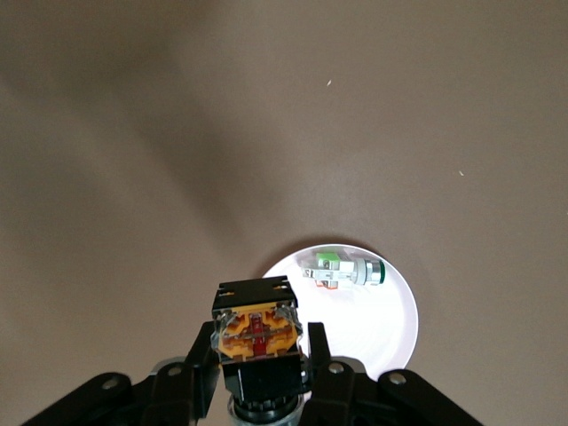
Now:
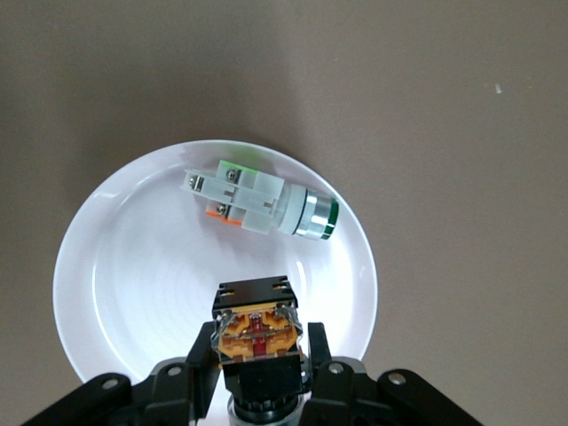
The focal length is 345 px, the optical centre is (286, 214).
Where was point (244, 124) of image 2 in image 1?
[321, 229]
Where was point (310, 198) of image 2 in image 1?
[368, 264]
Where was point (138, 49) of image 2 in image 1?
[258, 206]
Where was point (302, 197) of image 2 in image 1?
[363, 265]
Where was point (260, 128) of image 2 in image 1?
[330, 229]
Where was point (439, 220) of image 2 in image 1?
[443, 253]
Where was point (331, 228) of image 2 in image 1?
[383, 277]
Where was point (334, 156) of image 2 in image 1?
[374, 234]
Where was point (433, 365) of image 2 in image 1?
[461, 336]
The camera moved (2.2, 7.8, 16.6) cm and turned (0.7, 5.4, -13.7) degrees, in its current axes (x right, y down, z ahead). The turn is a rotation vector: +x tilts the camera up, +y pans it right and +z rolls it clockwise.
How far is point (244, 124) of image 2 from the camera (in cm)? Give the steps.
Same point in image 1: (321, 229)
Lens distortion: small
Without the rotation = (321, 229) rotated by (-0.7, -5.4, 13.7) degrees = (284, 237)
Shift in y = 237 − 124 = 113 px
Pixels from centre = 237 − 214 = 23 px
Depth = (focal length × move down − pixels from centre × move ahead) / shift = (345 × 7.8 − 23 × 16.6) / 113 = (2691 − 381.8) / 113 = 2309.2 / 113 = 20.4 cm
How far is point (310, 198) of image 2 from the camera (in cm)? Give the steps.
Same point in image 1: (368, 264)
Lens distortion: small
Without the rotation = (368, 264) rotated by (-0.7, -5.4, 13.7) degrees = (320, 281)
Shift in y = 281 − 198 = 83 px
Pixels from centre = 281 − 214 = 67 px
Depth = (focal length × move down − pixels from centre × move ahead) / shift = (345 × 7.8 − 67 × 16.6) / 83 = (2691 − 1112.2) / 83 = 1578.8 / 83 = 19.0 cm
